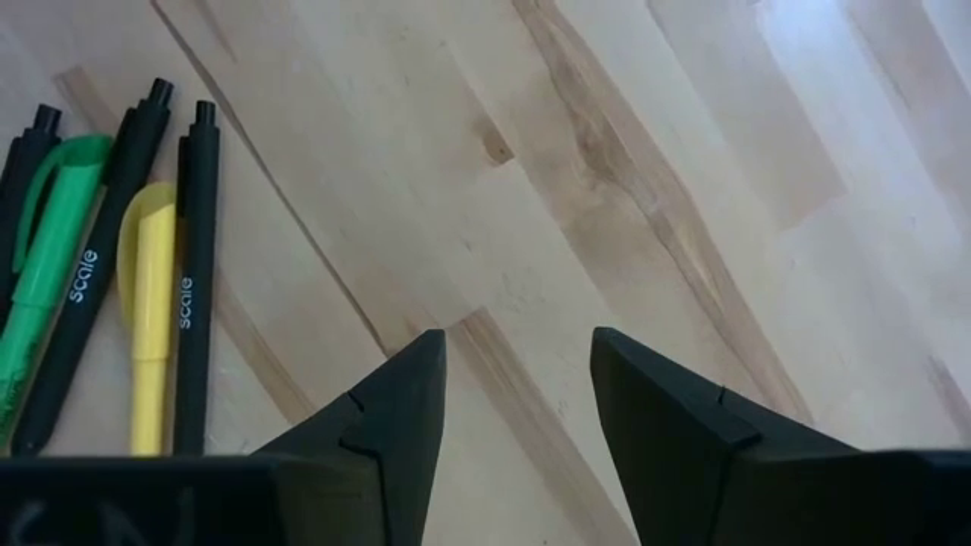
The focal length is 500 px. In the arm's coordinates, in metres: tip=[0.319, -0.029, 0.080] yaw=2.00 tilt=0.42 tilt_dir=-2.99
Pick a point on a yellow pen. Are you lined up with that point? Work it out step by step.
Yellow pen: at (146, 241)
Spot straight below the gripper: (481, 327)
Offset right in the picture ≈ -0.120 m
Offset up in the picture ≈ 0.031 m
Picture right, in the arm's axes = (cos(yaw), sin(yaw)) = (cos(2.00), sin(2.00)) = (-0.416, 0.909)
Picture up, in the arm's axes = (-sin(yaw), cos(yaw)) = (-0.909, -0.416)
Move = offset right × picture right + offset up × picture up = -0.120 × (-0.416, 0.909) + 0.031 × (-0.909, -0.416) = (0.022, -0.122) m
Goal = tip + move = (0.319, -0.029) + (0.022, -0.122) = (0.341, -0.151) m
Length of the move = √(0.022² + (-0.122)²) = 0.124 m
Lined up (within 0.02 m)? 0.124 ≥ 0.02, so no
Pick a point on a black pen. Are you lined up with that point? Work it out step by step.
Black pen: at (146, 119)
Spot straight below the gripper: (481, 327)
Offset right in the picture ≈ -0.122 m
Offset up in the picture ≈ 0.075 m
Picture right, in the arm's axes = (cos(yaw), sin(yaw)) = (cos(2.00), sin(2.00)) = (-0.416, 0.909)
Picture up, in the arm's axes = (-sin(yaw), cos(yaw)) = (-0.909, -0.416)
Move = offset right × picture right + offset up × picture up = -0.122 × (-0.416, 0.909) + 0.075 × (-0.909, -0.416) = (-0.017, -0.142) m
Goal = tip + move = (0.319, -0.029) + (-0.017, -0.142) = (0.302, -0.171) m
Length of the move = √((-0.017)² + (-0.142)²) = 0.143 m
Lined up (within 0.02 m)? 0.143 ≥ 0.02, so no
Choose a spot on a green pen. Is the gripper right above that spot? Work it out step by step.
Green pen: at (76, 160)
Spot straight below the gripper: (481, 327)
Offset right in the picture ≈ -0.143 m
Offset up in the picture ≈ 0.059 m
Picture right, in the arm's axes = (cos(yaw), sin(yaw)) = (cos(2.00), sin(2.00)) = (-0.416, 0.909)
Picture up, in the arm's axes = (-sin(yaw), cos(yaw)) = (-0.909, -0.416)
Move = offset right × picture right + offset up × picture up = -0.143 × (-0.416, 0.909) + 0.059 × (-0.909, -0.416) = (0.006, -0.155) m
Goal = tip + move = (0.319, -0.029) + (0.006, -0.155) = (0.325, -0.184) m
Length of the move = √(0.006² + (-0.155)²) = 0.155 m
Lined up (within 0.02 m)? 0.155 ≥ 0.02, so no
